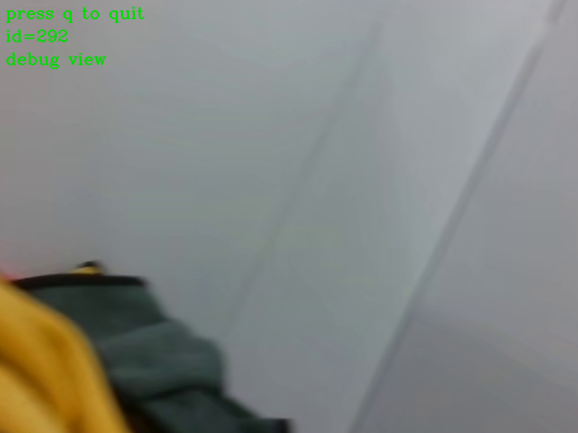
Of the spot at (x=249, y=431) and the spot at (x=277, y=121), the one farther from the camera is the spot at (x=277, y=121).
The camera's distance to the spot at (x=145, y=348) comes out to 39 cm.
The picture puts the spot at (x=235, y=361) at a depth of 65 cm.
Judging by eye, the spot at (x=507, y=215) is 98 cm from the camera.
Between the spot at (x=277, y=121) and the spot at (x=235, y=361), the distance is 23 cm.
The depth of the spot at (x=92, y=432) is 26 cm.
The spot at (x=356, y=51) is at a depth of 69 cm.
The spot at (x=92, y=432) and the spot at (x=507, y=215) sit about 81 cm from each other.
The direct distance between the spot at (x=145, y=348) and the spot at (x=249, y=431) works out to 8 cm.
